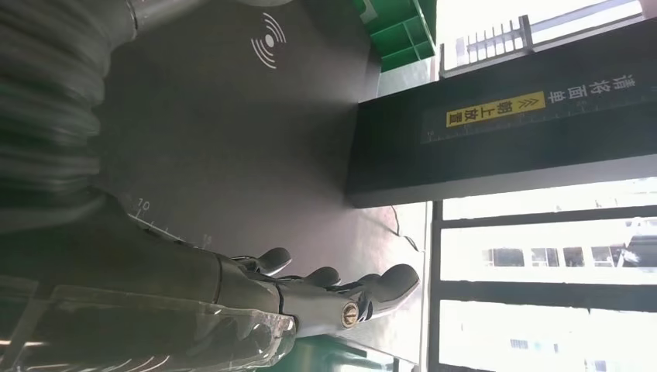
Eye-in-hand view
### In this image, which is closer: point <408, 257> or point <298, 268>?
Point <298, 268>

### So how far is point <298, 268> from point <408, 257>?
341 mm

